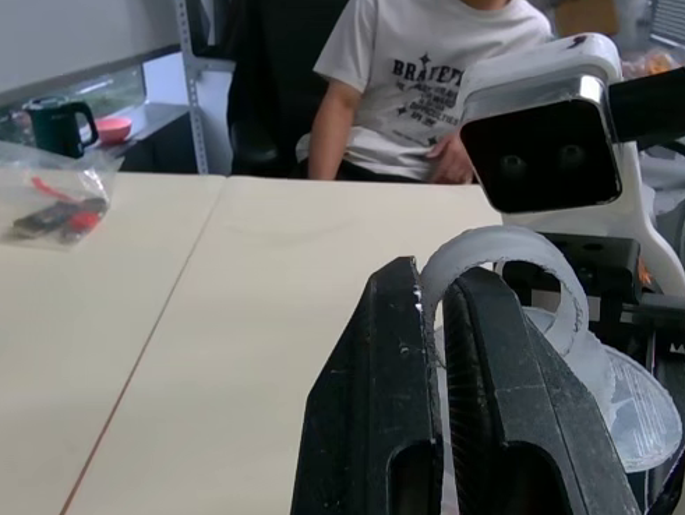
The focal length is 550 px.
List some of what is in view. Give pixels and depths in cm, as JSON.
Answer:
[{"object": "seated person", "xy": [433, 53], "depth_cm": 104.9}]

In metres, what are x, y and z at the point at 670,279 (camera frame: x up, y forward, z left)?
(-0.009, 0.200, -0.124)

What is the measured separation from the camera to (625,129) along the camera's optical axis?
6.22 inches

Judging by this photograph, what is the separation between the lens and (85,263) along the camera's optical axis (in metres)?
0.516

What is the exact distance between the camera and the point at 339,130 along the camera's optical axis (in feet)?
3.562

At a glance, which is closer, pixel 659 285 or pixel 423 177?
pixel 659 285

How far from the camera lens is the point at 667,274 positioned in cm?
19.7

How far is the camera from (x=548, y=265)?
0.307 ft

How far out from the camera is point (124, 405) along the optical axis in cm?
36.8

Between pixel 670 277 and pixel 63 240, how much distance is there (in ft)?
1.694

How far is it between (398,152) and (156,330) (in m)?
0.781

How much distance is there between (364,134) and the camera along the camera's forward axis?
1.120 meters

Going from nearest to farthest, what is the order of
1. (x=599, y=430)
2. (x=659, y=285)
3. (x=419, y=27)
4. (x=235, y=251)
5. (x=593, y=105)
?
(x=599, y=430) < (x=593, y=105) < (x=659, y=285) < (x=235, y=251) < (x=419, y=27)

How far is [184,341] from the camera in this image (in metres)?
0.427

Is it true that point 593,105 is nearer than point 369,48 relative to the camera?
Yes

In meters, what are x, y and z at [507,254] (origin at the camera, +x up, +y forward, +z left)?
(0.000, 0.090, -0.027)

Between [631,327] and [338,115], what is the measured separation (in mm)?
950

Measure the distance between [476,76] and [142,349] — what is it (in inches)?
13.51
